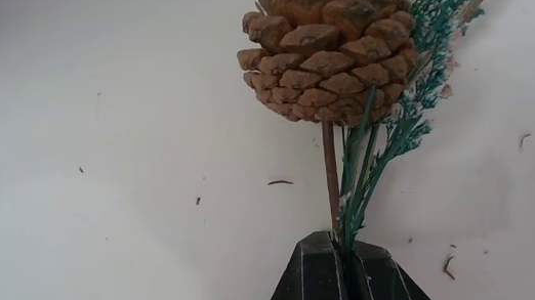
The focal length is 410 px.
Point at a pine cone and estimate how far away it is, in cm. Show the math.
Location: (332, 32)
Endpoints: (261, 45), (413, 45)
Apparent span = 413 - 261 = 152 px
Real span ≈ 3.4 cm
Distance from the camera = focal length × real span / apparent span = 410 × 3.4 / 152 = 9.2 cm
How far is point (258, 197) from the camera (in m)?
0.114
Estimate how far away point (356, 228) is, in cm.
9.5
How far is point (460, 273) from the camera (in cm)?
11.0
